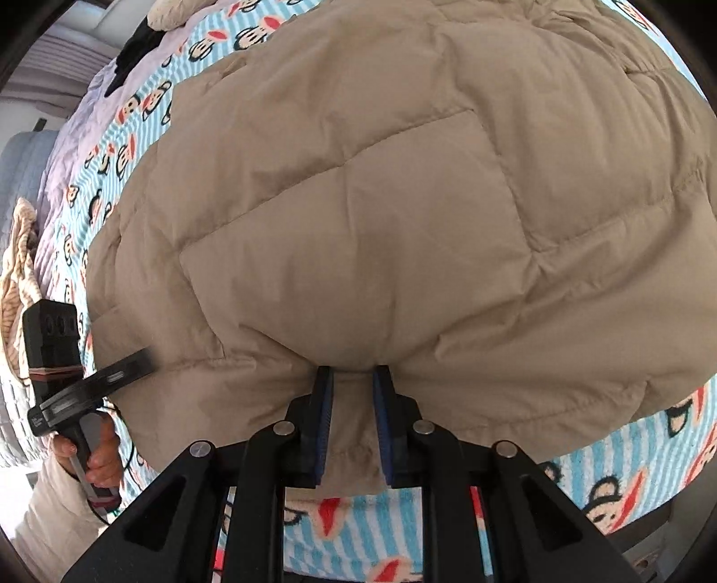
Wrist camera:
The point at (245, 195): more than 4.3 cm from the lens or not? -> yes
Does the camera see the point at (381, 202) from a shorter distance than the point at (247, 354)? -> yes
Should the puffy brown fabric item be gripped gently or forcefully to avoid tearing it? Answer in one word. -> Gently
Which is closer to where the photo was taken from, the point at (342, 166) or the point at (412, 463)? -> The point at (412, 463) is the nearer one.
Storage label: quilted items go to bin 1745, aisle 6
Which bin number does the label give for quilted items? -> Bin 1745
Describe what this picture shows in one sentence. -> A black two-fingered gripper is at a puffy brown quilted fabric item lying on a blue and white striped sheet with a cartoon print, while a hand holds another black gripper device at the left.
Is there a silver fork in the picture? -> No, there isn't one.
